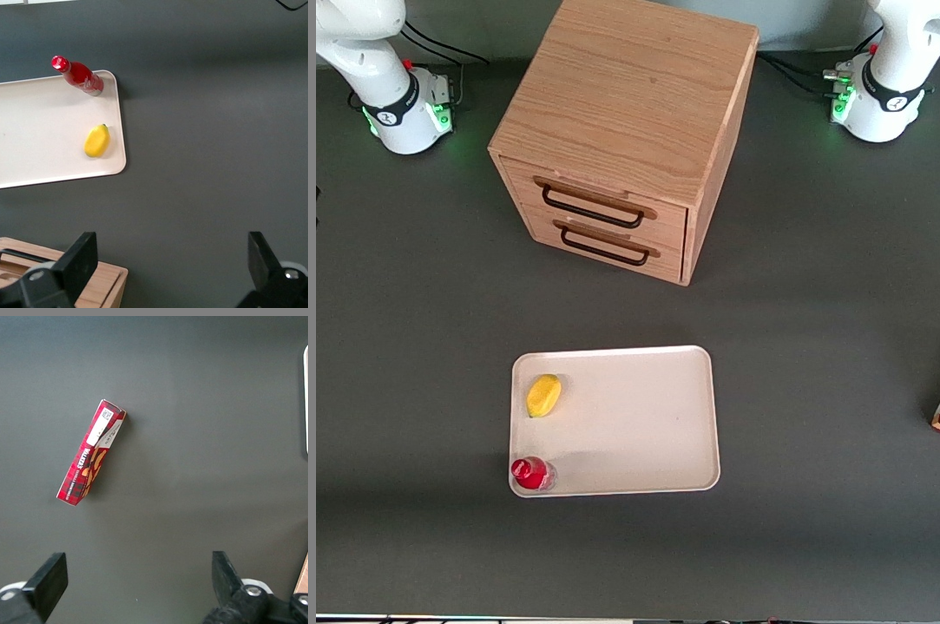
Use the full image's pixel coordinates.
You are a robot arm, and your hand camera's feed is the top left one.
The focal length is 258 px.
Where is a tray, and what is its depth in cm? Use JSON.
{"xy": [29, 135], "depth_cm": 65.1}
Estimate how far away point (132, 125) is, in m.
0.659
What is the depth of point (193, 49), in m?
0.667
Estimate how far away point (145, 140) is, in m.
0.659
